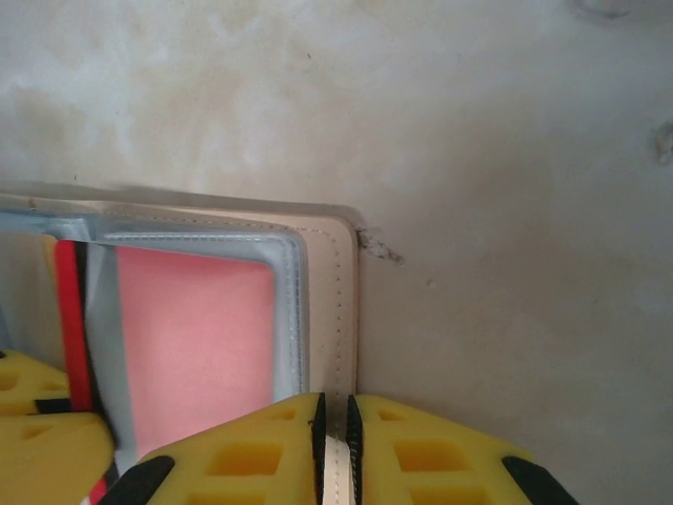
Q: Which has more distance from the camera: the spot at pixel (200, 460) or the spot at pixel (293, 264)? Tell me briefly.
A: The spot at pixel (293, 264) is the farther one.
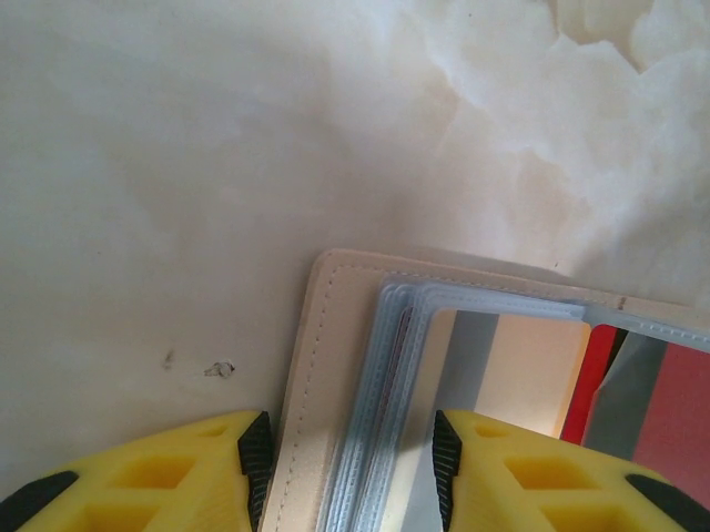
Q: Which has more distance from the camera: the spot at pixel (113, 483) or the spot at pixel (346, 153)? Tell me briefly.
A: The spot at pixel (346, 153) is the farther one.
